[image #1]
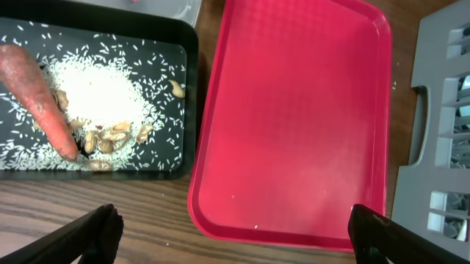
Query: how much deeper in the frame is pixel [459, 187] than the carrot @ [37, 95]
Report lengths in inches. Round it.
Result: 3 inches
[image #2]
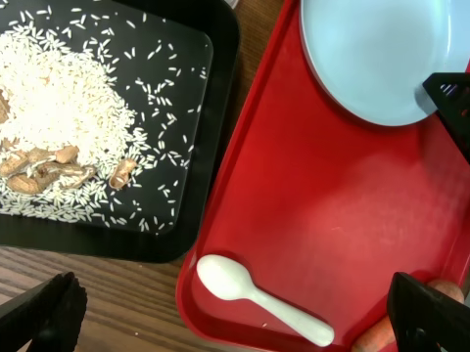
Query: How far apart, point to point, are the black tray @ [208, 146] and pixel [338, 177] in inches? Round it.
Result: 5 inches
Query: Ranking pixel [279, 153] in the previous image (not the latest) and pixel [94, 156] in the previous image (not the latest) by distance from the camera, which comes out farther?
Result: pixel [279, 153] in the previous image (not the latest)
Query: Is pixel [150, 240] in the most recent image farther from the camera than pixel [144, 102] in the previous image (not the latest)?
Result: no
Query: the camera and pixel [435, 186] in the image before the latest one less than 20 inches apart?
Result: yes
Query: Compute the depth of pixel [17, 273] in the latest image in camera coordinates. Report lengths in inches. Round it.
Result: 9 inches
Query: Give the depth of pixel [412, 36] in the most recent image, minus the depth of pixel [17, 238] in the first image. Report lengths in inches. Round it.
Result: 2 inches
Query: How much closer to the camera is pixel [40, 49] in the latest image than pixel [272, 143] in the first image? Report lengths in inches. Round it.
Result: 5 inches
